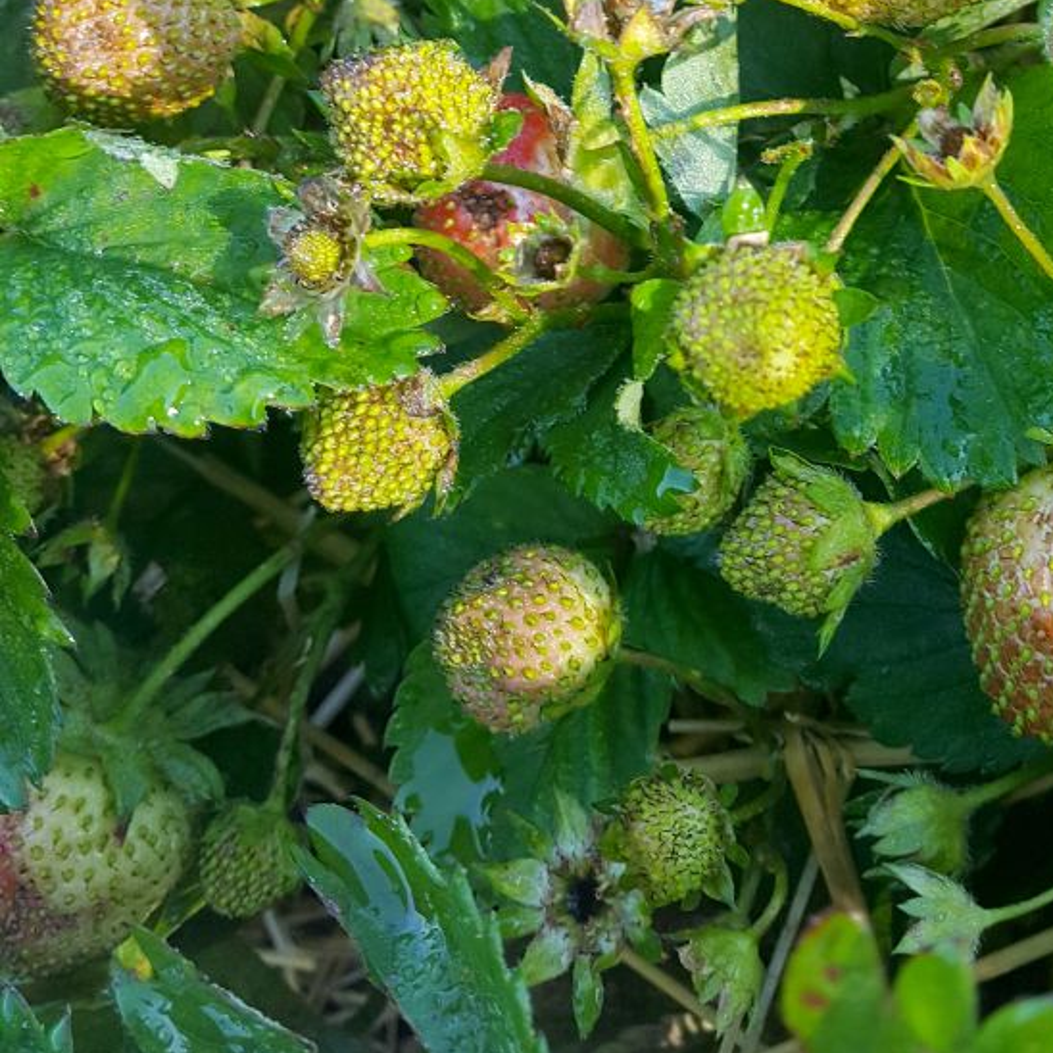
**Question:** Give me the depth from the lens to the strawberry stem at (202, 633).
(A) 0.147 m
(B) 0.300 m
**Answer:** (B)

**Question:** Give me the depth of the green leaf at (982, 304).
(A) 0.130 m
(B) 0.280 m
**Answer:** (B)

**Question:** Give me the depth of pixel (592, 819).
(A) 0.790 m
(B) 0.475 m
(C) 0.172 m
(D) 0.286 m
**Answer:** (D)

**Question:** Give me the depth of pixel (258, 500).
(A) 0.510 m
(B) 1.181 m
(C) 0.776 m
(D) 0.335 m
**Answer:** (D)

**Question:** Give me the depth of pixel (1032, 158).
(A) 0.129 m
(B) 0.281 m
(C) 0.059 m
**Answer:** (B)

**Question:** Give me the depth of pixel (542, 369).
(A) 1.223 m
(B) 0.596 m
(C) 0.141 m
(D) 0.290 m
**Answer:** (D)

